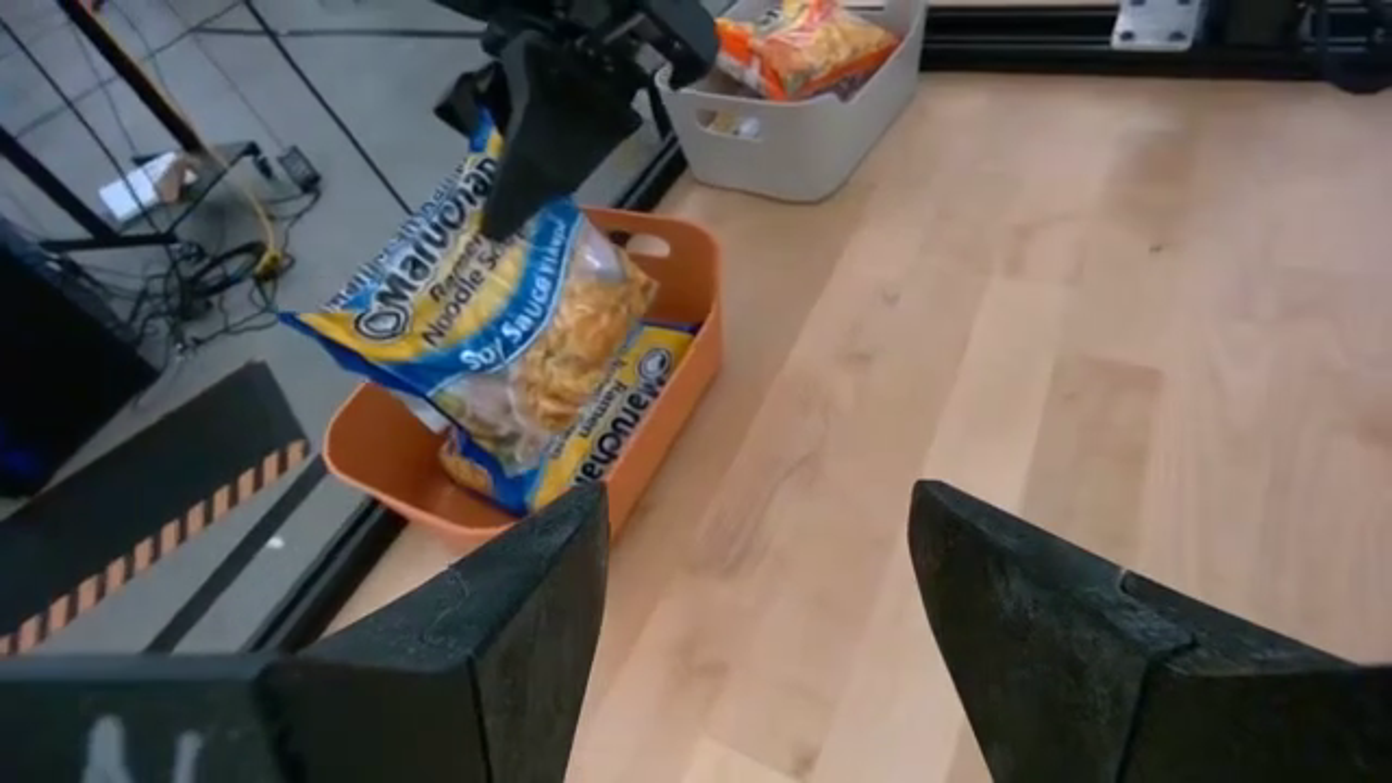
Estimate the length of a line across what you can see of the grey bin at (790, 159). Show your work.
Real size ≈ 19.2 cm
Edges: (685, 154), (918, 75)
Size in the image = √((918 − 685)² + (154 − 75)²) = 246 px
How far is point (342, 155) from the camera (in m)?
2.690
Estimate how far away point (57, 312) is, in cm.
181.9
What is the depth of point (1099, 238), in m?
0.420
